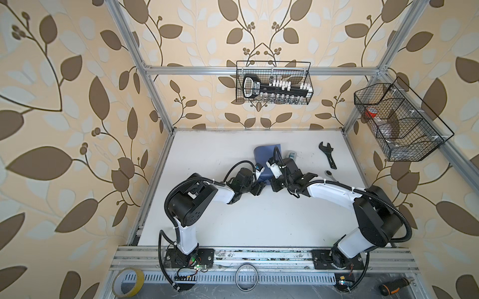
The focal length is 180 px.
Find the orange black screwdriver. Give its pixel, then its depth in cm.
(387, 288), 66.5 cm
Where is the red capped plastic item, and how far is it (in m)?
(371, 110), 0.895 m
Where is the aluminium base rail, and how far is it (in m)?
(129, 265), 0.747 m
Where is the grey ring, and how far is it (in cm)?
(238, 268), 69.2 cm
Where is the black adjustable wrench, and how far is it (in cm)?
(327, 149), 110.7 cm
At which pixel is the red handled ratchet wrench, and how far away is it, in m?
(327, 172), 1.003 m
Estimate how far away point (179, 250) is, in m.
0.644
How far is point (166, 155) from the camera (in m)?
1.125
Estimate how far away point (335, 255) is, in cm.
65.8
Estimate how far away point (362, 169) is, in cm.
108.8
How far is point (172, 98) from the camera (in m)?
1.087
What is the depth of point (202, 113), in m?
1.167
